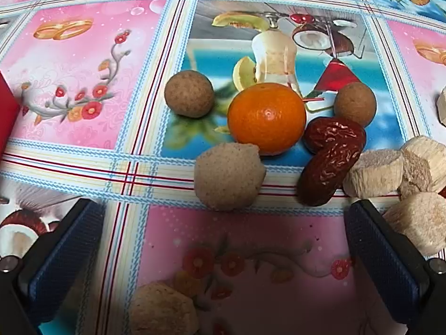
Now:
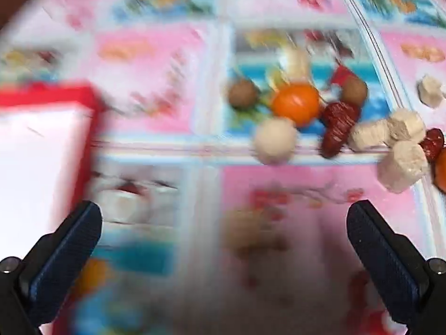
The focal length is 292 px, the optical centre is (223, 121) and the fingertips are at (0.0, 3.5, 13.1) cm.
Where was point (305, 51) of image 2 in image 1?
[291, 40]
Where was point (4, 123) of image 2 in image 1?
out of view
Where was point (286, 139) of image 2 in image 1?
[246, 174]
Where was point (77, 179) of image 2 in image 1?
out of view
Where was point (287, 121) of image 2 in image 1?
[251, 150]
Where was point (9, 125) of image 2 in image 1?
out of view
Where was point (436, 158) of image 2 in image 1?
out of view
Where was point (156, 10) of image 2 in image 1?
out of view
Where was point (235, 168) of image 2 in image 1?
[169, 210]
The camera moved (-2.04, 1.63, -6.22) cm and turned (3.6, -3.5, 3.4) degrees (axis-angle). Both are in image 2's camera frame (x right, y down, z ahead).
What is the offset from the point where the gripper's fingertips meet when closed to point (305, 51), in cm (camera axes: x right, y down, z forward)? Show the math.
In image 1: (291, 40)
Lens distortion: small
Without the rotation = (291, 40) rotated by (-3.6, 3.5, -3.4) degrees = (304, 54)
Disparity in y = 54 − 51 = 3 px, too small to triangulate
Depth ≈ 23.8 cm
Right of the camera ≈ 7.1 cm
Down from the camera ≈ -6.0 cm
From the fingertips = (right, down, depth) − fingertips = (7.1, -6.0, 23.8) − (0.0, 3.5, 13.1) = (7.1, -9.5, 10.7) cm
Between the fingers? no
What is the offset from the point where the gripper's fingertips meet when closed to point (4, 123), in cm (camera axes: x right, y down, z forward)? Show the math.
In image 1: out of view, so can't triangulate
Depth ≈ 20.4 cm
Right of the camera ≈ -19.3 cm
Down from the camera ≈ 0.3 cm
From the fingertips = (right, down, depth) − fingertips = (-19.3, 0.3, 20.4) − (0.0, 3.5, 13.1) = (-19.3, -3.2, 7.3) cm
Between the fingers? no
